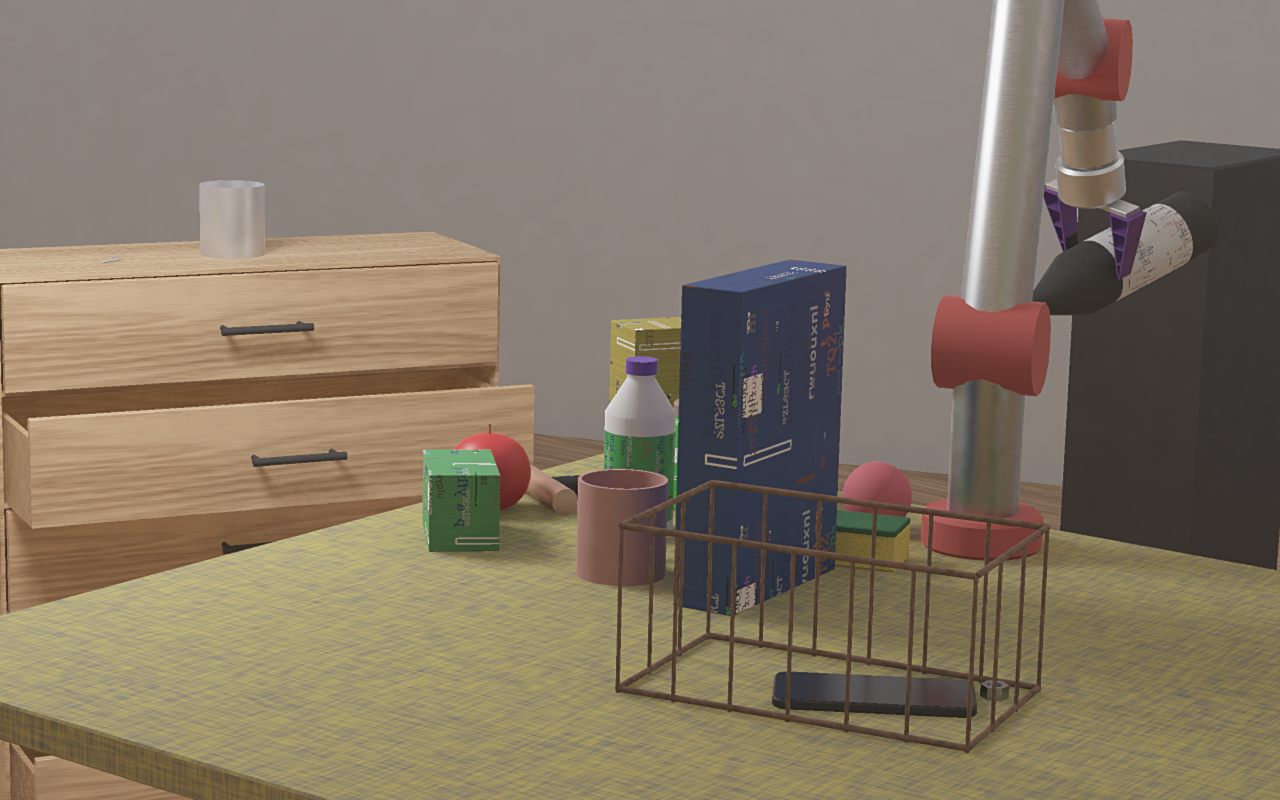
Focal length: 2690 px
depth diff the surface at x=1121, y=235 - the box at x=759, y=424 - 0.64 meters
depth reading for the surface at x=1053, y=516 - 5.54 meters
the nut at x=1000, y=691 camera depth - 2.07 meters
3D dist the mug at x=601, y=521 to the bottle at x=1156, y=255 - 0.92 meters
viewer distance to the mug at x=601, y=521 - 2.37 meters
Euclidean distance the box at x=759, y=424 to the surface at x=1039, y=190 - 0.40 meters
